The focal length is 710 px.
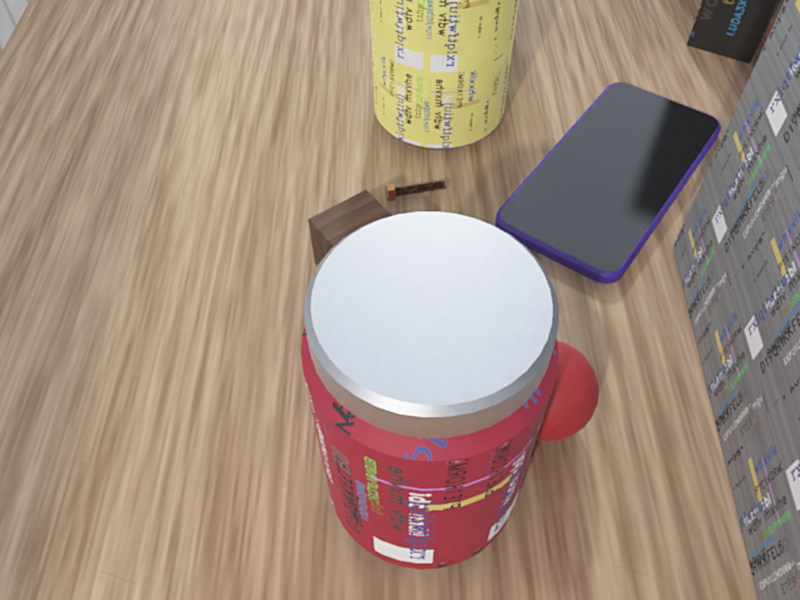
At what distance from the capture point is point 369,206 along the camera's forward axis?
324 millimetres

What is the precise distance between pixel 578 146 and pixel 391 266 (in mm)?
227

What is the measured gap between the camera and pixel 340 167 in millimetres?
386

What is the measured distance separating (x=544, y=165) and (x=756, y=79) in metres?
0.123

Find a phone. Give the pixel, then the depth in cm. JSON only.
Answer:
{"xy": [609, 181], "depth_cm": 36.6}

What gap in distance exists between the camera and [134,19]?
1.553 feet

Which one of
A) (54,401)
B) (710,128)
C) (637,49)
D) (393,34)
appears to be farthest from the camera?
(637,49)

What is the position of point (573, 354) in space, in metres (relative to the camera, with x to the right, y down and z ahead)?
(0.065, 0.021, 0.268)

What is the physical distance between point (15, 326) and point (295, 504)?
158 mm

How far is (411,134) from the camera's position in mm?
384

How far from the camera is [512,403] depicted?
0.174 m

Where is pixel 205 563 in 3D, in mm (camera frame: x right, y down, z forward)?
(-71, 96, 259)

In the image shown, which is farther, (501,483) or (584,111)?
(584,111)

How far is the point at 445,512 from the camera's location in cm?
20.8

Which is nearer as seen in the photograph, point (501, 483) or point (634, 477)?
point (501, 483)

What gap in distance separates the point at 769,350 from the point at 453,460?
0.445 ft

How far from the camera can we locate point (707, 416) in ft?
0.964

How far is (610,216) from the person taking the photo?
0.351 metres
